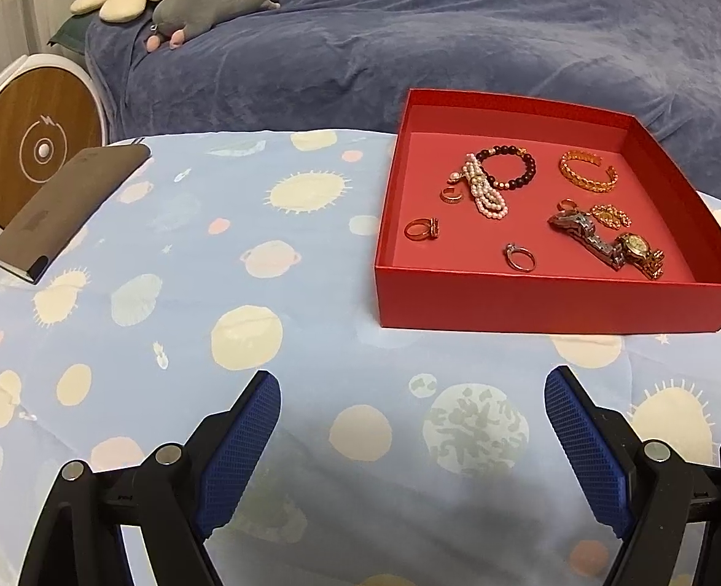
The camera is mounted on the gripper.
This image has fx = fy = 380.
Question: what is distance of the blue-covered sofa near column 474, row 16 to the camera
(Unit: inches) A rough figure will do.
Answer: I'd estimate 29 in.

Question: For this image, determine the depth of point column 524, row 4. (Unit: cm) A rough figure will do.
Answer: Maybe 74 cm.

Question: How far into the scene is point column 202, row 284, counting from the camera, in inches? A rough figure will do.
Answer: 10 in or so.

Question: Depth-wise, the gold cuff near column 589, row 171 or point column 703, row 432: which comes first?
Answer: Point column 703, row 432 is closest.

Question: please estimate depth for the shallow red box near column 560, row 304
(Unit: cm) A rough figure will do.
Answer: Depth: 18 cm.

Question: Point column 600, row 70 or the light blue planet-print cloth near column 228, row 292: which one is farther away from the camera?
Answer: Point column 600, row 70.

